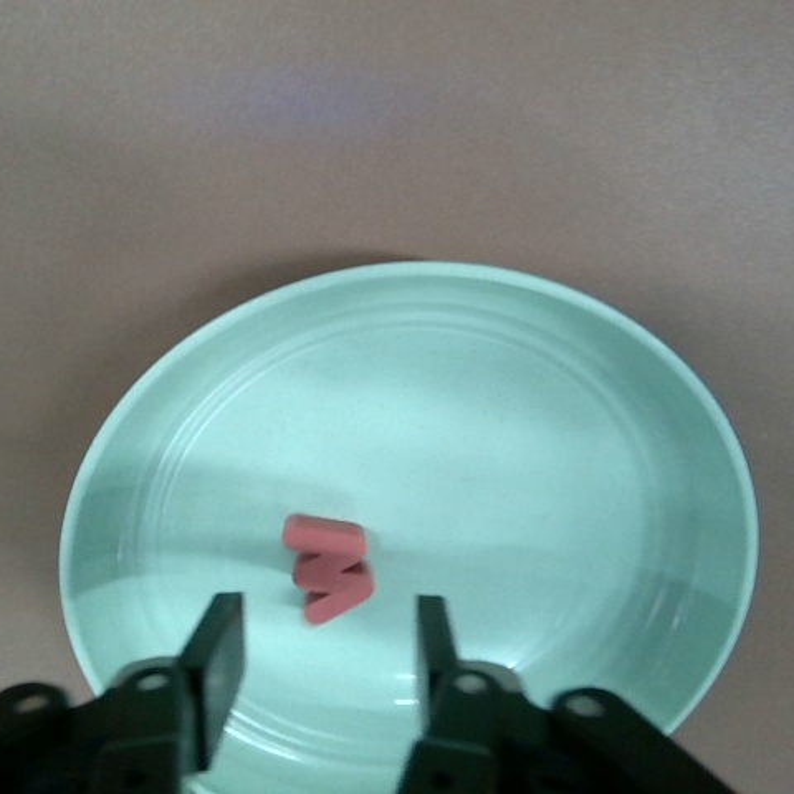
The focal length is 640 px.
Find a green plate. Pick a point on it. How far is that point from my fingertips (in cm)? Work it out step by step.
Where the fingertips would meet: at (332, 632), depth ≈ 16.4 cm
Green plate: at (538, 470), depth ≈ 19.3 cm
Ahead = object depth − fingertip depth = 19.3 − 16.4 = 2.9 cm
Right of the fingertips ≈ 6.0 cm
Down from the fingertips ≈ -3.8 cm
Straight-line distance = √(ahead² + right² + down²) = √(2.9² + 6.0² + (-3.8)²) = 7.7 cm
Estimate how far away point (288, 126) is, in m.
0.16
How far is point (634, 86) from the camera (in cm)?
16.2
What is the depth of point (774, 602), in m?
0.22
